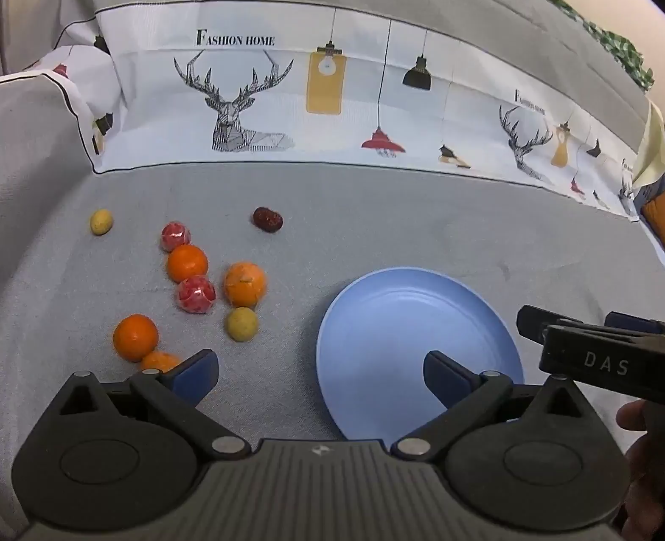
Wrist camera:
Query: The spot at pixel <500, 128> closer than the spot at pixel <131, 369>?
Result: No
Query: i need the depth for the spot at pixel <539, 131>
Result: 564 mm, roughly.
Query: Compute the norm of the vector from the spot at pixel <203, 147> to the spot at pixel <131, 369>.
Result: Roughly 326 mm.
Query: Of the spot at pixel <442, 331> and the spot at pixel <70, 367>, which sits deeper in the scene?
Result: Probably the spot at pixel <442, 331>.
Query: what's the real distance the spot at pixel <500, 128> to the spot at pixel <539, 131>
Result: 124 mm
